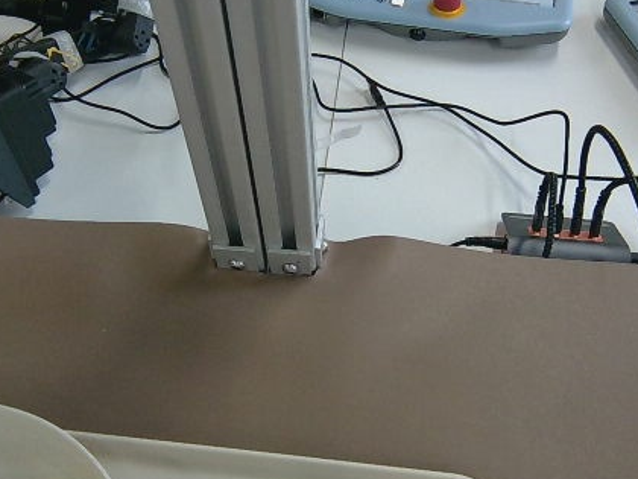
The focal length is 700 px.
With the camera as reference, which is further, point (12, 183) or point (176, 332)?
point (12, 183)

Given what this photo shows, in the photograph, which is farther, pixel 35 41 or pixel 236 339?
pixel 35 41

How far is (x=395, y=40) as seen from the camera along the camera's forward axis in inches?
28.87

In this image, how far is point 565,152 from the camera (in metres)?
0.583

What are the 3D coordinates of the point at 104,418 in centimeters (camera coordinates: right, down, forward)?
(-11.6, 9.7, 38.5)

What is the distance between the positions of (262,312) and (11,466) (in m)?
0.153

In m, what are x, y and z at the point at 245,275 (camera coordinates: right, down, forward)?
(-0.045, 0.023, 0.437)

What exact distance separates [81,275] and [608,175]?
443 millimetres

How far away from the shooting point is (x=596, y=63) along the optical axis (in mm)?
701

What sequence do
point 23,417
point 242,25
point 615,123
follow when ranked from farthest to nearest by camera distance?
point 615,123 → point 23,417 → point 242,25

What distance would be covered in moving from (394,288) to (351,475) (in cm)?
11.9

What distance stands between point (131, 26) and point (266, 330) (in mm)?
398

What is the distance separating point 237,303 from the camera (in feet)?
1.400

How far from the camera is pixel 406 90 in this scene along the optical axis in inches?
27.09

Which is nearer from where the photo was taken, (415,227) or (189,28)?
(189,28)

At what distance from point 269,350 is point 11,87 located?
0.321 m

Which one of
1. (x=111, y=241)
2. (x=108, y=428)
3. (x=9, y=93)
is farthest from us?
(x=9, y=93)

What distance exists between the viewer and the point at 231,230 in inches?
16.45

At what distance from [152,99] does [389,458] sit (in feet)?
1.506

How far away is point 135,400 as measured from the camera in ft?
1.284

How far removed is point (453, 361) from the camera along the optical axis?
0.398 meters

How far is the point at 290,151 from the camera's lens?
354mm

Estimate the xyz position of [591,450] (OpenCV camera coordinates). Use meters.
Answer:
(0.145, 0.112, 0.364)
